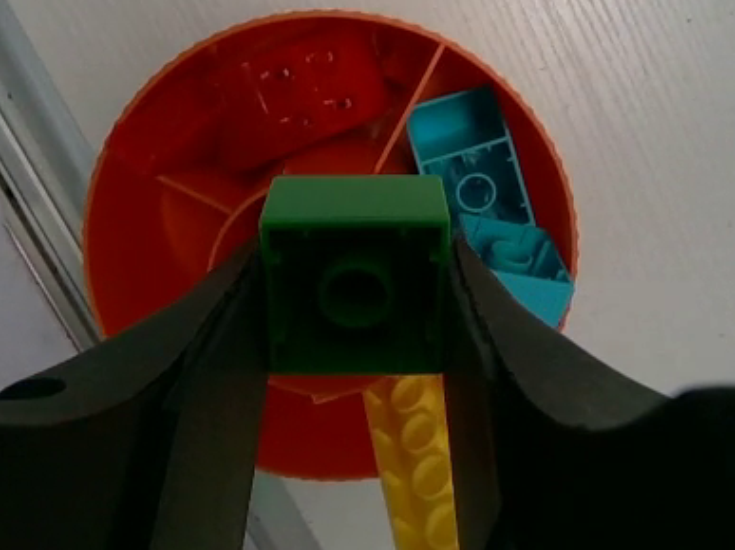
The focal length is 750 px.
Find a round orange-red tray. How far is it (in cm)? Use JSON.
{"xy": [169, 211], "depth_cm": 25.4}
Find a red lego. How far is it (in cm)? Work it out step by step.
Position in the image: (312, 88)
Opposite edges: (223, 124), (376, 63)
Apparent span = sqrt((376 - 223)^2 + (124 - 63)^2) = 165 px
True span ≈ 5.2 cm
Distance = focal length * true span / apparent span = 750 * 5.2 / 165 = 23.6 cm
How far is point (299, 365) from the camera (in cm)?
13.5
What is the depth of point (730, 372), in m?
0.330
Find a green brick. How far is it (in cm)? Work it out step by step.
Position in the image: (356, 245)
Opposite edges: (355, 177), (355, 372)
Apparent span = 372 - 177 = 195 px
True span ≈ 3.6 cm
Distance = focal length * true span / apparent span = 750 * 3.6 / 195 = 13.8 cm
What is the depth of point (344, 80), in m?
0.237
